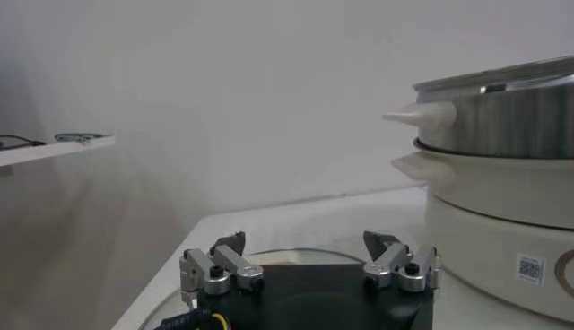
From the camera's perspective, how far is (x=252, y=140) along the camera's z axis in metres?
0.655

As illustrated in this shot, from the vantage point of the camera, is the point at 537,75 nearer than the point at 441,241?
Yes

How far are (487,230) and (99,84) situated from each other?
0.739m

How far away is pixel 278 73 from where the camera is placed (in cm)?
62.7

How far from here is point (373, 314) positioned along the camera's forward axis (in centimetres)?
12.9

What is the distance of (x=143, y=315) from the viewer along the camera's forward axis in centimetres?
34.4

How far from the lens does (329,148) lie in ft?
2.158

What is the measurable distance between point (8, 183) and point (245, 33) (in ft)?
2.120

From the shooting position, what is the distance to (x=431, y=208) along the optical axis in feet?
1.149

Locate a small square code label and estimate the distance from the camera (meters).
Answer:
[530,267], 0.246 meters

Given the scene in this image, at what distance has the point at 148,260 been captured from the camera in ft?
2.342

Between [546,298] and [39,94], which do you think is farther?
[39,94]

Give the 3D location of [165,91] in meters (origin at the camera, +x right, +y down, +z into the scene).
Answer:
(-0.269, -0.166, 0.636)

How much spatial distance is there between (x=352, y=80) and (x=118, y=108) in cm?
51.3

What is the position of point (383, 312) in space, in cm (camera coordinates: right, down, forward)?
(4.2, 6.5, 13.1)

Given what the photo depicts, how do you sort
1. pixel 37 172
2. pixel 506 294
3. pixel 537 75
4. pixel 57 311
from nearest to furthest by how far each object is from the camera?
pixel 537 75
pixel 506 294
pixel 37 172
pixel 57 311

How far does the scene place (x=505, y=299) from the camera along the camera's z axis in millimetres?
270

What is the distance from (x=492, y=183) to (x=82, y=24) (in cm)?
77.2
